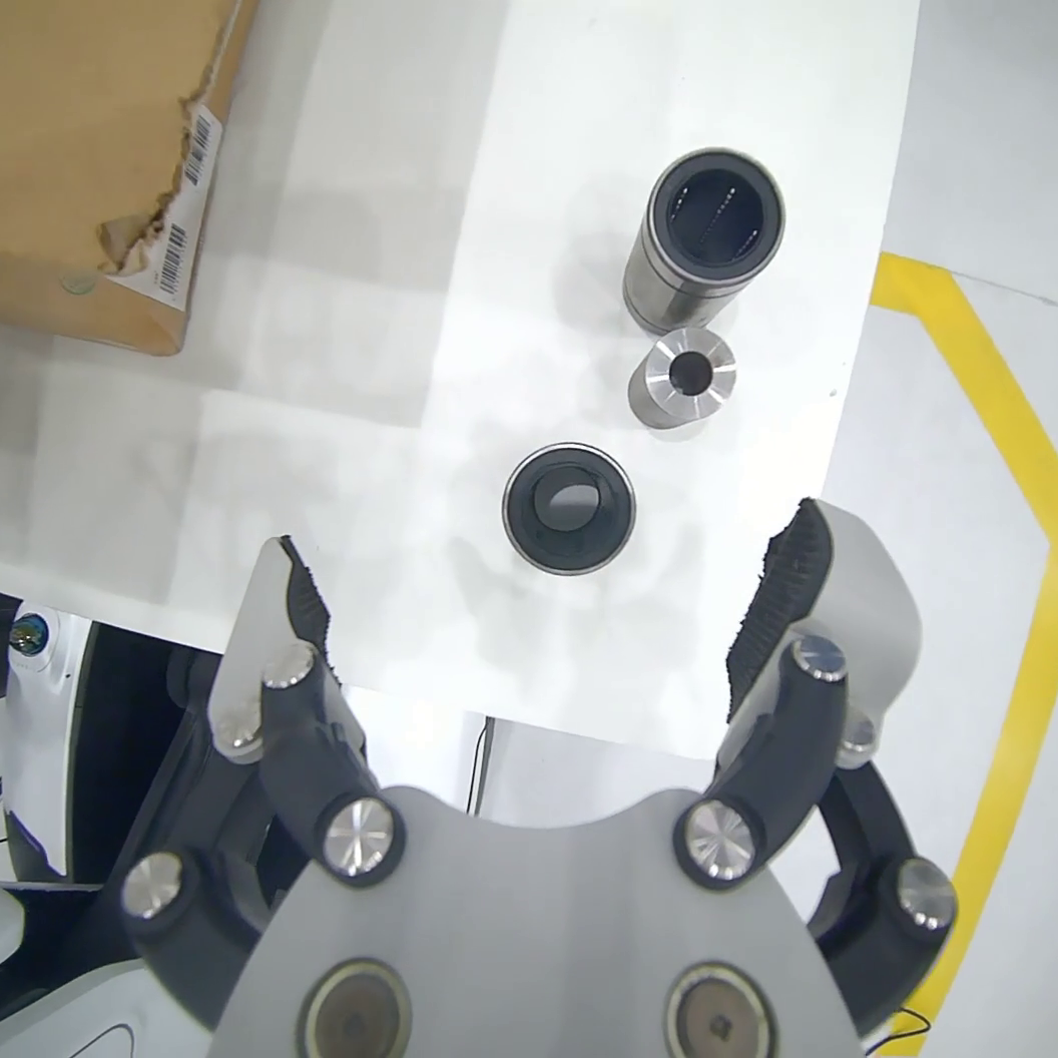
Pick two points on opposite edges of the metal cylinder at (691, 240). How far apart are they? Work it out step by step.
Physical size ≈ 4.9 cm
Edge pixels: (641, 224), (765, 265)
Size in the image = √((765 - 641)² + (265 - 224)²) = 131 px
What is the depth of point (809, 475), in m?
0.242
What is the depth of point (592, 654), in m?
0.254
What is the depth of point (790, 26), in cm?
22.4
